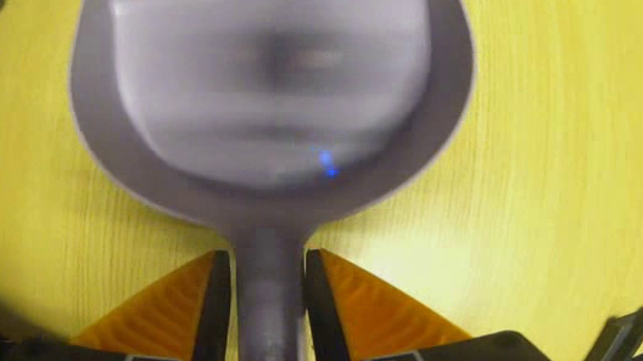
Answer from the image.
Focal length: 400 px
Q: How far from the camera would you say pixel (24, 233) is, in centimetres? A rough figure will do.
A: 21
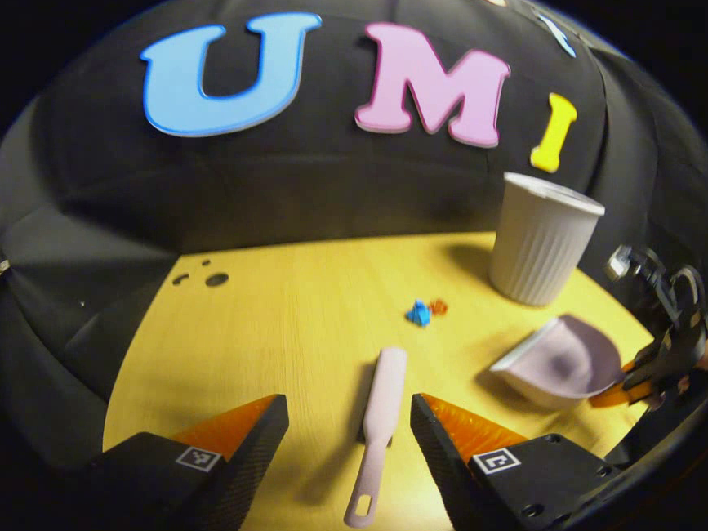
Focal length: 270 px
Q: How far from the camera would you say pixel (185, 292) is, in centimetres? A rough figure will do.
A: 44
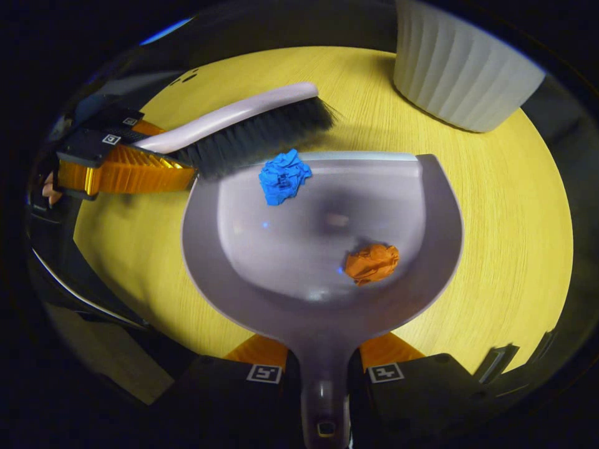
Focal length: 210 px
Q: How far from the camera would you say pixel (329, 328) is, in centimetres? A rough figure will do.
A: 11
